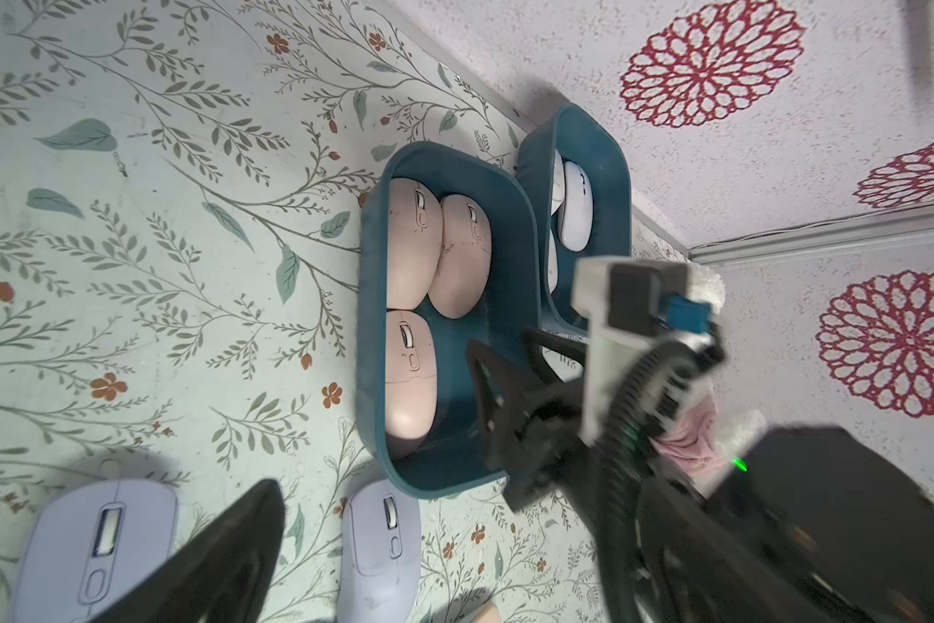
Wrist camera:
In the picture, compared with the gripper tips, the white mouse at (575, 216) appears higher.
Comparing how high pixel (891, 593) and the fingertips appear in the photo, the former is lower.
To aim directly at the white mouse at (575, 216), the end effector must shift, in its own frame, down.
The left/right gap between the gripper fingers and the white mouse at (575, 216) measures 14.1 centimetres to the right.
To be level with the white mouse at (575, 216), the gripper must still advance 40.6 centimetres.
